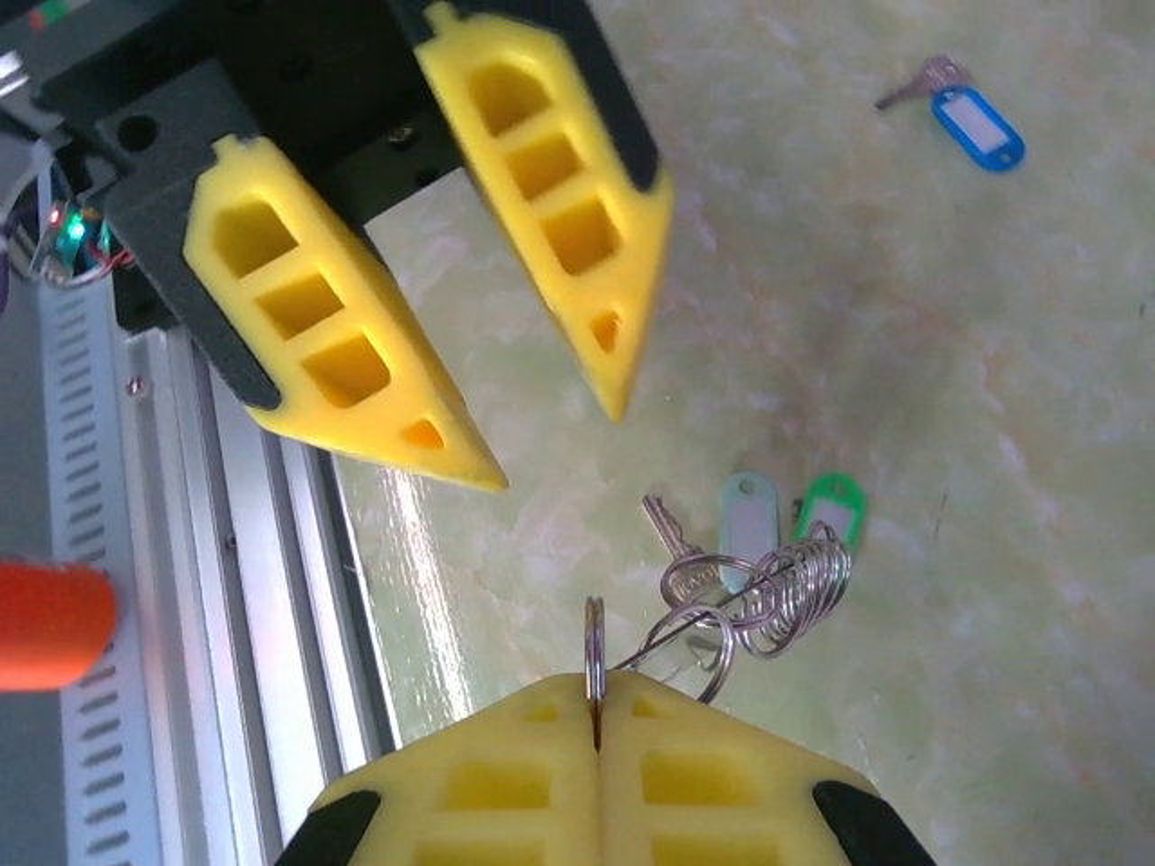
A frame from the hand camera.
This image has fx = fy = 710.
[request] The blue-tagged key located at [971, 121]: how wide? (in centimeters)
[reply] The blue-tagged key located at [971, 121]: about 2.1 cm.
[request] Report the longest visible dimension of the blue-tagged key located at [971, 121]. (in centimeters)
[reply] I'd put the blue-tagged key located at [971, 121] at 4.8 cm.
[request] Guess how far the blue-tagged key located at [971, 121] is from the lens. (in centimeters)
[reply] I'd estimate 30.7 cm.
